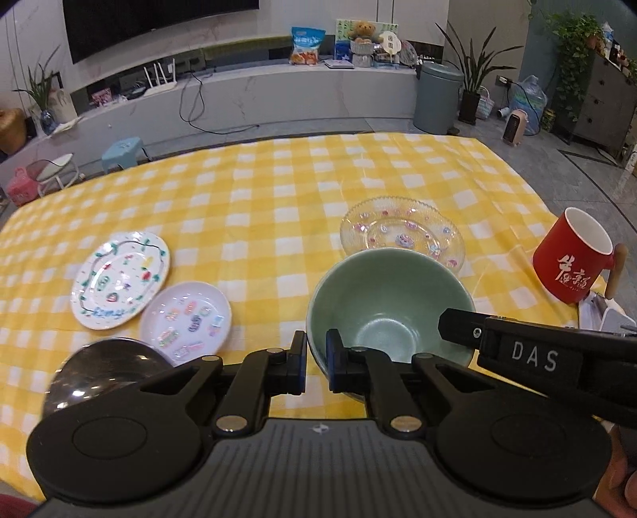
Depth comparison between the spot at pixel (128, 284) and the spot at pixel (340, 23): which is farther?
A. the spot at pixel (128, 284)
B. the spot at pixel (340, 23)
B
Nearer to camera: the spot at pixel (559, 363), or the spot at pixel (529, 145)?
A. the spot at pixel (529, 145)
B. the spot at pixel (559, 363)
B
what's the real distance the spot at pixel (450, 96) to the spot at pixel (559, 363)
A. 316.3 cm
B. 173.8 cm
B
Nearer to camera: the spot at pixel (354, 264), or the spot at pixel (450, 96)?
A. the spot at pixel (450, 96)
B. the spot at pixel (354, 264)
B
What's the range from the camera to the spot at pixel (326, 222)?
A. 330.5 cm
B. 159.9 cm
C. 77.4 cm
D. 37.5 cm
D
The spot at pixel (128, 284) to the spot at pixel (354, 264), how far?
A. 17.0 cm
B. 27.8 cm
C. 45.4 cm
B
